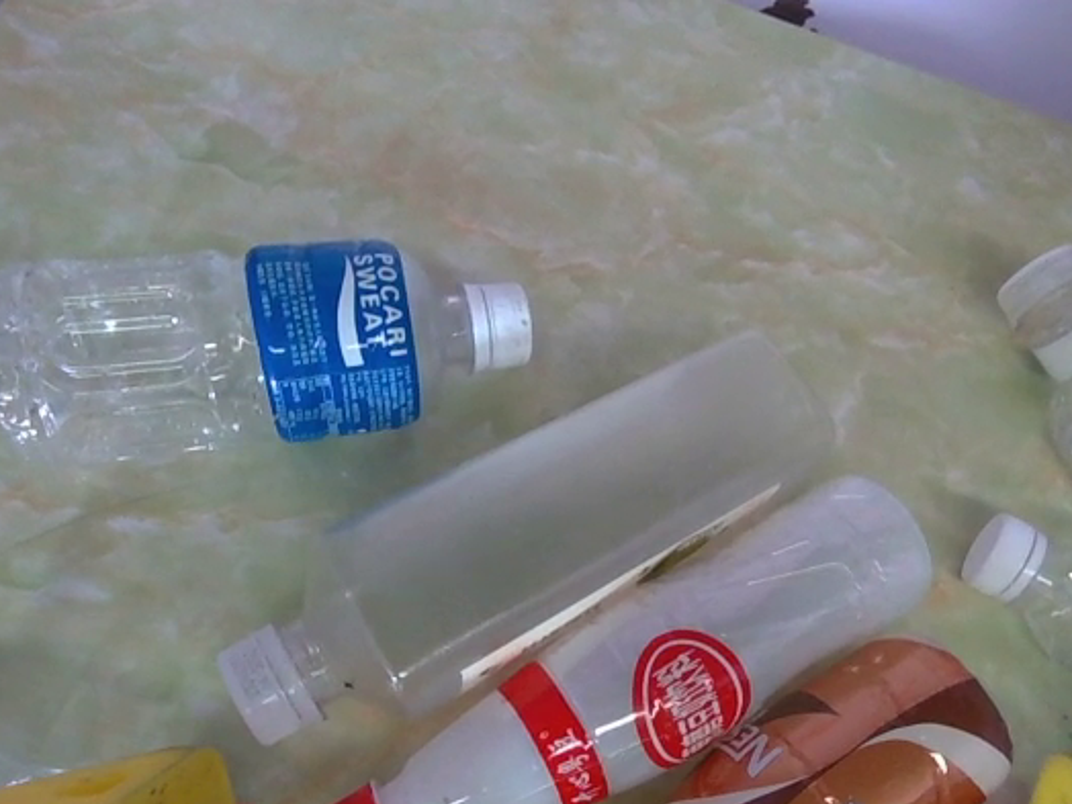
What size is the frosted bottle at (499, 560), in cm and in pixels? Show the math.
Physical size ≈ 20.3 cm
Endpoints: (232, 694), (816, 403)
Apparent size = √((816 - 232)² + (694 - 403)²) = 652 px
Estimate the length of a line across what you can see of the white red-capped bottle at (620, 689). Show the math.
Physical size ≈ 4.8 cm
Endpoints: (580, 630), (671, 766)
Apparent size = √((671 - 580)² + (766 - 630)²) = 164 px
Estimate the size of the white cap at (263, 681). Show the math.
Physical size ≈ 2.9 cm
Endpoints: (242, 641), (291, 733)
Apparent size = √((291 - 242)² + (733 - 641)²) = 104 px
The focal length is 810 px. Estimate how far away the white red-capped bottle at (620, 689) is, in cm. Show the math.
Depth = focal length · physical size / apparent size = 810 · 4.8 / 164 = 23.7 cm
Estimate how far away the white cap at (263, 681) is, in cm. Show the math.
Depth = focal length · physical size / apparent size = 810 · 2.9 / 104 = 22.6 cm
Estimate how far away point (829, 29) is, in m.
0.48
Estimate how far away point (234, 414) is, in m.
0.24
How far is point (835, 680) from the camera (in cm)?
24.8
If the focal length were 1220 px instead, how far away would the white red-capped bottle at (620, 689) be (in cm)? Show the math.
Depth = focal length · physical size / apparent size = 1220 · 4.8 / 164 = 35.7 cm
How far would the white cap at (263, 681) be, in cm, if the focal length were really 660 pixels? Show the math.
Depth = focal length · physical size / apparent size = 660 · 2.9 / 104 = 18.4 cm
